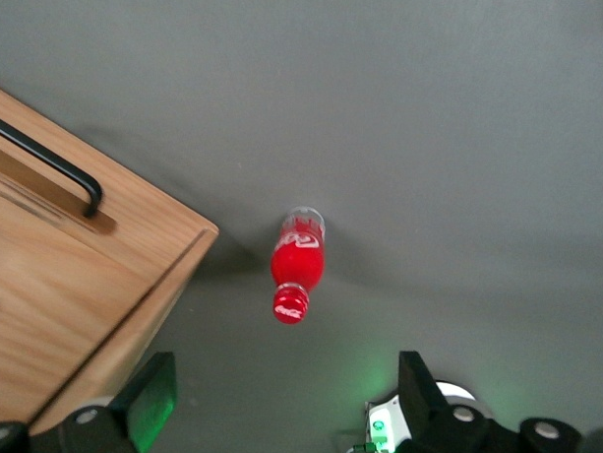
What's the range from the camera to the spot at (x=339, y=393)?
About 0.565 m.
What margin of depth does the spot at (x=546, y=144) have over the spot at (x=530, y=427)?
About 0.332 m.
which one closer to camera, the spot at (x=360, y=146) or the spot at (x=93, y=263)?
The spot at (x=93, y=263).
